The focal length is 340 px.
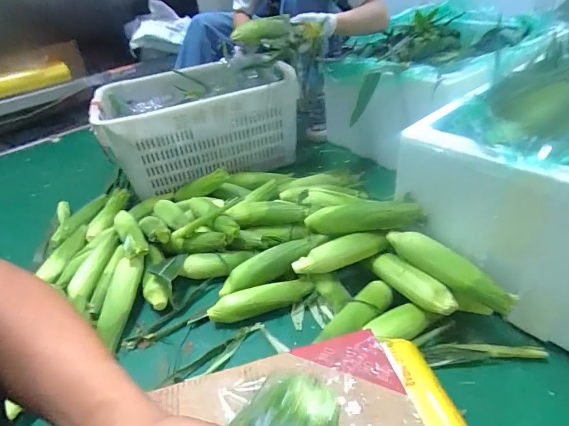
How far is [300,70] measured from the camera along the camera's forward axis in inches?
38.12

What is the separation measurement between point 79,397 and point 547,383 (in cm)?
64.5

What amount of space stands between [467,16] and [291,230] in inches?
37.37

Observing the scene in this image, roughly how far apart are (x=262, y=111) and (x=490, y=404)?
0.842 meters

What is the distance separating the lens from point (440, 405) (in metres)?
0.457

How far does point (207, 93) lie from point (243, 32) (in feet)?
0.674

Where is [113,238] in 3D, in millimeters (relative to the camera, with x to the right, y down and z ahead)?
(-437, 64, 847)

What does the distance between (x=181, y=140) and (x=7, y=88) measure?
1.267 meters

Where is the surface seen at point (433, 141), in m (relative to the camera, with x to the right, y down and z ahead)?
(0.251, -0.122, 0.590)

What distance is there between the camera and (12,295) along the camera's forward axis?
0.296 meters

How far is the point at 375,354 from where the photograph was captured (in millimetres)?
409

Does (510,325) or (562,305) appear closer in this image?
(562,305)

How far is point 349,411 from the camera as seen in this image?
355 millimetres

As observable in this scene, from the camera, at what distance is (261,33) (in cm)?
88.1

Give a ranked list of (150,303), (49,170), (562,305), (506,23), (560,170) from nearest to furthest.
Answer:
(560,170)
(562,305)
(150,303)
(506,23)
(49,170)

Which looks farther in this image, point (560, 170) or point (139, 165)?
point (139, 165)

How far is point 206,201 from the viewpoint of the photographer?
887 millimetres

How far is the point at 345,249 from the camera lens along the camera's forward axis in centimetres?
67.2

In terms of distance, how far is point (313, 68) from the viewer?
1.094 meters

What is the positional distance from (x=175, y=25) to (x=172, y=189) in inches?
49.03

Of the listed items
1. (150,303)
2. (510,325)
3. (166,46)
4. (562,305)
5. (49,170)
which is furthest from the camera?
(166,46)

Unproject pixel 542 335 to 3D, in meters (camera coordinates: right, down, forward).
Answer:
(0.430, 0.205, 0.591)

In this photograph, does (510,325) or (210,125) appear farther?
(210,125)
